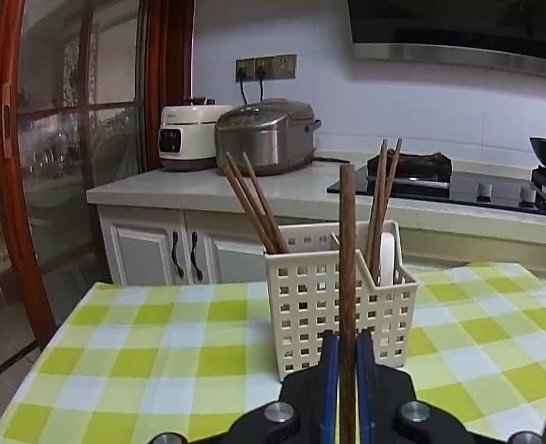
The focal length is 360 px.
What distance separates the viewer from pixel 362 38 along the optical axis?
1029 millimetres

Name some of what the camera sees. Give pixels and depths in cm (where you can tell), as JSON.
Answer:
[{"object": "glass sliding door", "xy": [73, 100]}, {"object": "black hob", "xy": [466, 193]}, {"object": "brown chopstick", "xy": [347, 249], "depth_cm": 11.7}, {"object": "kitchen counter", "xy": [290, 197], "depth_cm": 76.5}, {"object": "yellow-green checked cloth", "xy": [172, 366], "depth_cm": 39.1}, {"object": "white perforated utensil basket", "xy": [317, 304], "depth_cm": 32.6}]

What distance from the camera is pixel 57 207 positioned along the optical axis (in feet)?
3.66

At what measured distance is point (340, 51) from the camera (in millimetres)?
1183

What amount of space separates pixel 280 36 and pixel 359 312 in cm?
122.5

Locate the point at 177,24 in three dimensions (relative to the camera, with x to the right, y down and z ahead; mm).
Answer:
(-456, -856, 1386)

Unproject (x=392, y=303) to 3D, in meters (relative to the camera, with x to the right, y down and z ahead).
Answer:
(0.114, 0.078, 0.331)

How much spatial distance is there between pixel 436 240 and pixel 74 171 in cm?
119.0

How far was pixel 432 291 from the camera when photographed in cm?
52.1

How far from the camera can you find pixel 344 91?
121.7 cm

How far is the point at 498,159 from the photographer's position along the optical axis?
1.04 meters

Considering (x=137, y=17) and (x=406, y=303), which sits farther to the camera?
(x=137, y=17)

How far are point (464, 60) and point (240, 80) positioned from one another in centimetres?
84.2

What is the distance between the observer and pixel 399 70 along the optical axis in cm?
111.1

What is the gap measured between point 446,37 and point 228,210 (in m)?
0.81

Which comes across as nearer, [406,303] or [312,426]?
[312,426]

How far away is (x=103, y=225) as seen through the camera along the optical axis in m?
1.09

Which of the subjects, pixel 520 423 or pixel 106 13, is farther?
pixel 106 13
